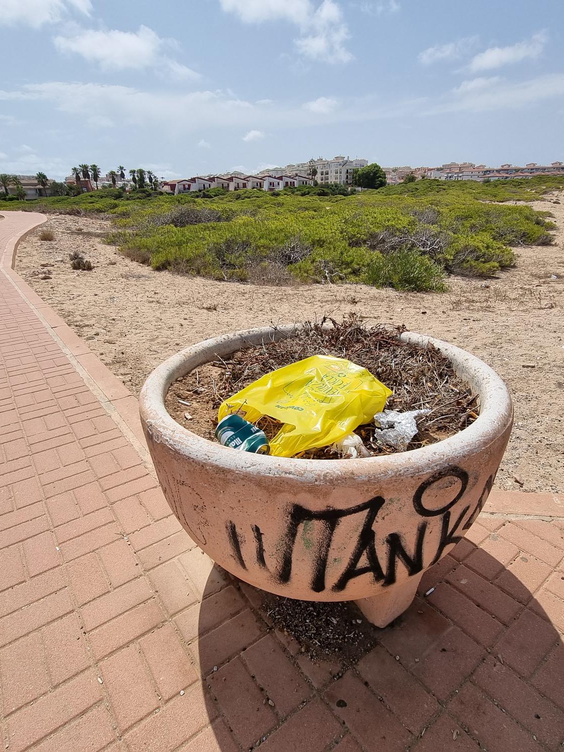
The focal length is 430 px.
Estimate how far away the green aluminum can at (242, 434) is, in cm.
130.3
